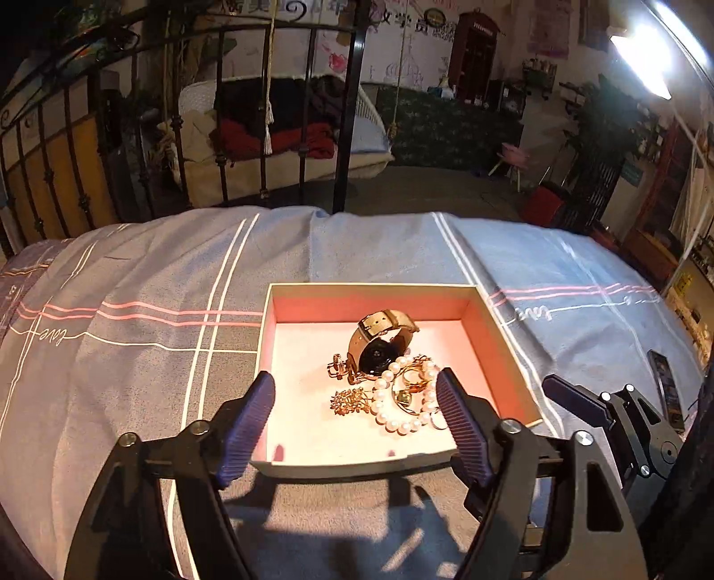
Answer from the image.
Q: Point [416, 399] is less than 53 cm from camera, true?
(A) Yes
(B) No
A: A
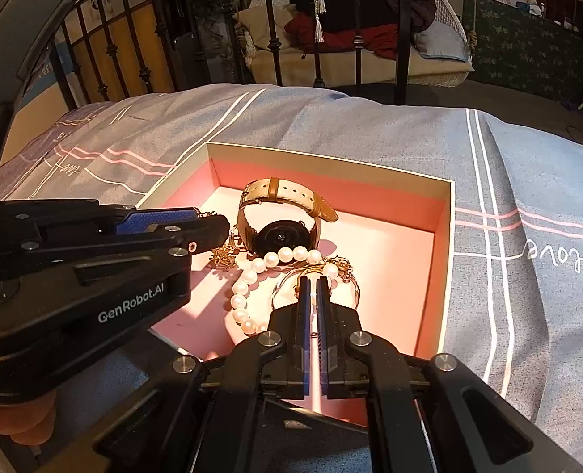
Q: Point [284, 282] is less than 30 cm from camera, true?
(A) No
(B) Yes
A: B
